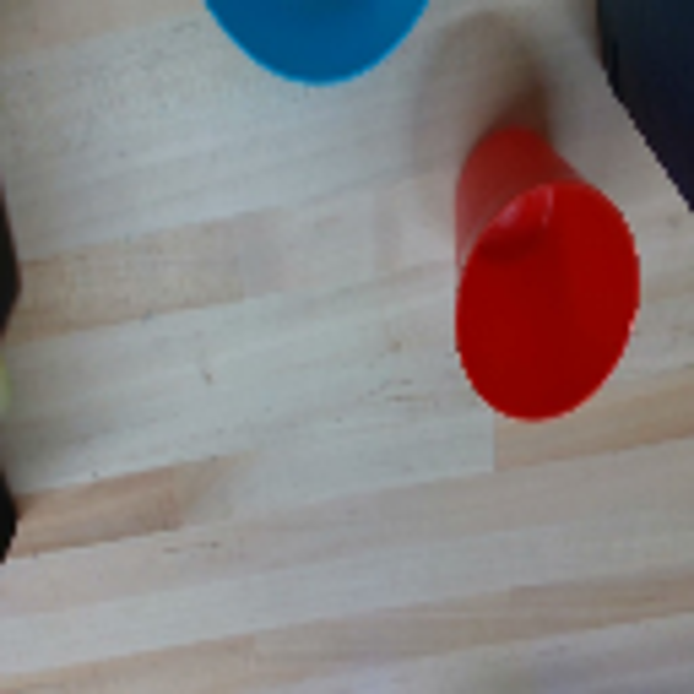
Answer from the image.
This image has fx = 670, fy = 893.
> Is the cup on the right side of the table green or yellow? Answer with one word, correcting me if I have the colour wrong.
Red
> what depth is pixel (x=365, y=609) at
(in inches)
17.6 inches
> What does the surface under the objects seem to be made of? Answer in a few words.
Light wooden planks
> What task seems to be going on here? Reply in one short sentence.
The gripper seems to be handling or moving cups on a table.
